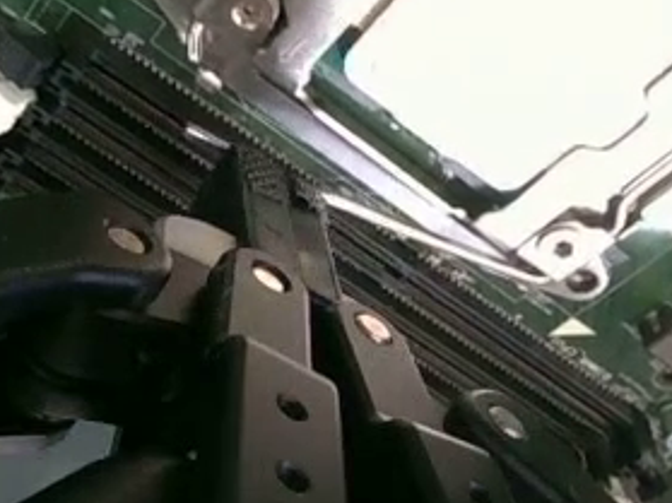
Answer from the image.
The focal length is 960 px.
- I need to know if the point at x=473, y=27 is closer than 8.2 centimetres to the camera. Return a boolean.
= False
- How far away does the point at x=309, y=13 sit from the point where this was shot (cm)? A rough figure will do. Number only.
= 15
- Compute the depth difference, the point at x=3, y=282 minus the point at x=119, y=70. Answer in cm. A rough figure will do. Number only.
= -7
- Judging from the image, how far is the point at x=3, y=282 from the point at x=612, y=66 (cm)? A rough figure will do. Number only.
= 10
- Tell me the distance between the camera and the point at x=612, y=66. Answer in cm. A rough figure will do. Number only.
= 15
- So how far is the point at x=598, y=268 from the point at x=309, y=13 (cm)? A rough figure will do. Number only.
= 7
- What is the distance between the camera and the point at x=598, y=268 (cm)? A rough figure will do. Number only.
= 18
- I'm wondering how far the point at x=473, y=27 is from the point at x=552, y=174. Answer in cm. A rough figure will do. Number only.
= 3
